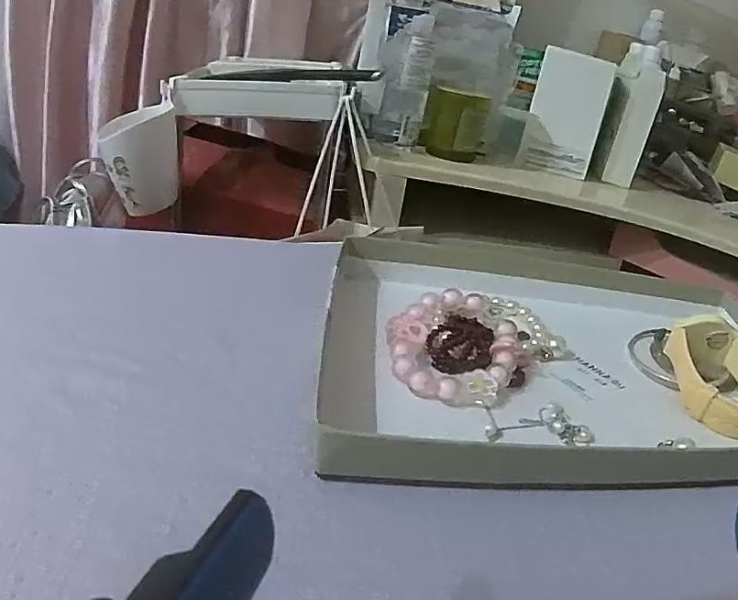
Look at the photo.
I'd like the distance from the camera to pixel [685, 221]. Answer: Approximately 71.0 cm.
I'd like the distance from the camera to pixel [578, 46]. Answer: Approximately 100.4 cm.
I'd like the distance from the camera to pixel [551, 528]. Answer: Approximately 19.8 cm.
I'd like the distance from the camera to pixel [529, 154]. Answer: Approximately 78.1 cm.
I'd like the distance from the camera to pixel [600, 284]. Answer: Approximately 37.6 cm.
I'd like the distance from the camera to pixel [537, 392]. Answer: Approximately 27.8 cm.
How far is pixel [513, 222] from me, looking through this camera? Answer: Pixel [513, 222] sits about 79.5 cm away.
Estimate the true distance between pixel [578, 46] and pixel [551, 528]. Answer: It's about 106.3 cm.
